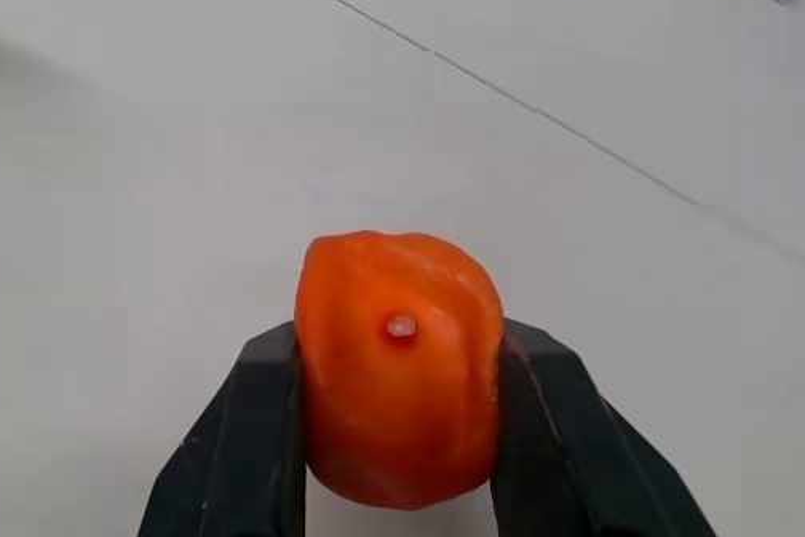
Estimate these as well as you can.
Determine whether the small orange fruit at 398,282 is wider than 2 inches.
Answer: no
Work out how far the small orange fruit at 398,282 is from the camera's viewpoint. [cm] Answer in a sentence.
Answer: The camera is separated from the small orange fruit at 398,282 by 8.0 centimeters.
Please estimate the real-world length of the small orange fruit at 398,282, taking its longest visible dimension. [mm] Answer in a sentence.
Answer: Physically, the small orange fruit at 398,282 is about 36 millimeters in length.
